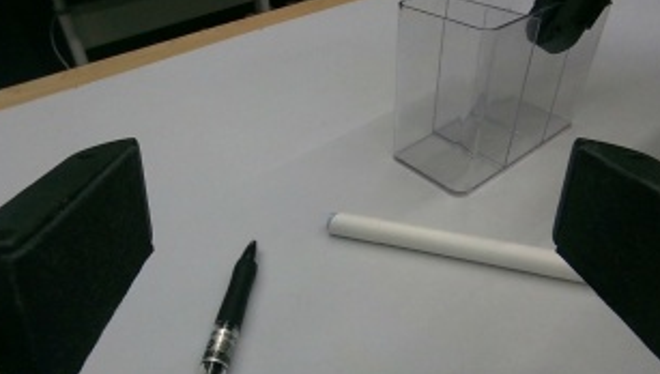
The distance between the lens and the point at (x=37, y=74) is 170.2cm.
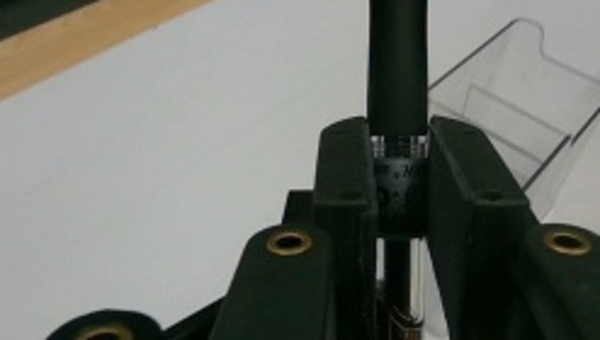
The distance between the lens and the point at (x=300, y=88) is 39.6cm.
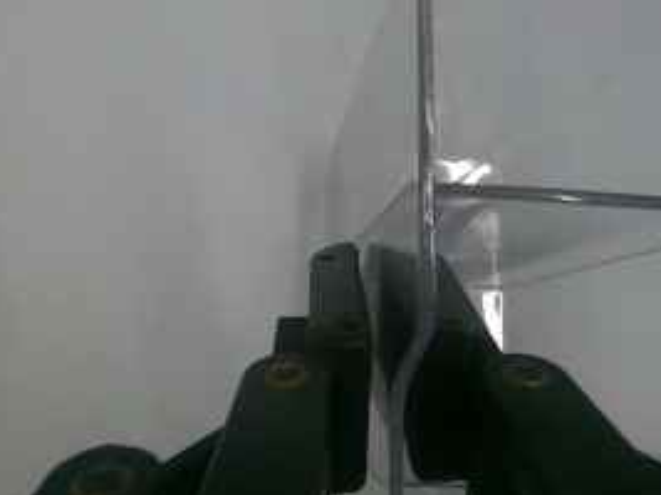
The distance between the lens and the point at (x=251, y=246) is 17.6cm.
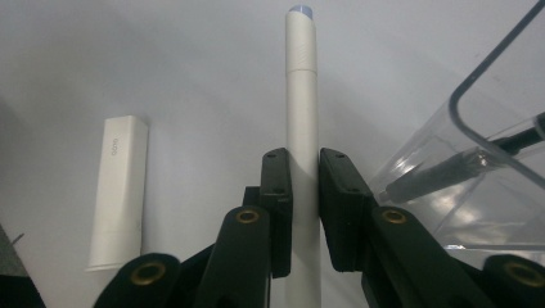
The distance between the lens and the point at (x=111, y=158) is 16.3cm.
